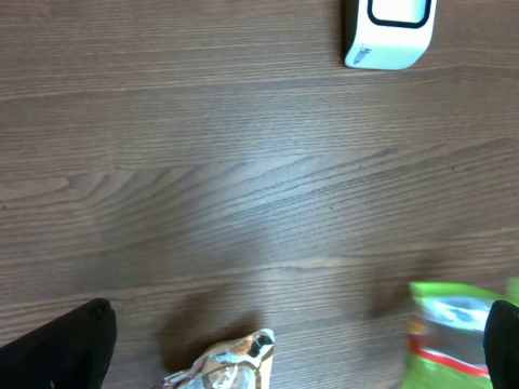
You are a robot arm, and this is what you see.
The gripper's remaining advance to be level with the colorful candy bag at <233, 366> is 16.2cm.
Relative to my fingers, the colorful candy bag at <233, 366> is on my left.
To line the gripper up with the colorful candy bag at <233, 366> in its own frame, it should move 6.1cm left and 22.8cm down.
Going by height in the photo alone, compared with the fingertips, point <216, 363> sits lower.
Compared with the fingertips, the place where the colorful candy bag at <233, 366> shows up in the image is lower.
